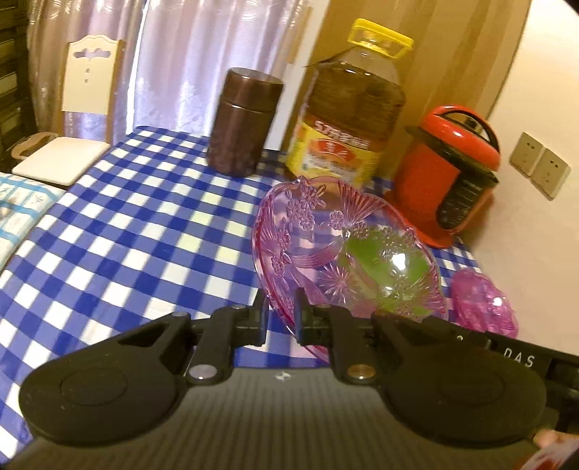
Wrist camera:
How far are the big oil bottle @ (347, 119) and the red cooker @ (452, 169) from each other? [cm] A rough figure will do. Straight line: 21 cm.
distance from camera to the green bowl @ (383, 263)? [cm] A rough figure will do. Somewhere near 22 cm.
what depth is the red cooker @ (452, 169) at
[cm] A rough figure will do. It's roughly 41 cm from the lens.
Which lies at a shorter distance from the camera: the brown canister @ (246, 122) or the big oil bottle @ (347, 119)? It looks like the big oil bottle is nearer.
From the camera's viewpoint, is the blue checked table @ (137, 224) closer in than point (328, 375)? Nope
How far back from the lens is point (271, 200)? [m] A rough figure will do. Roughly 0.19 m.
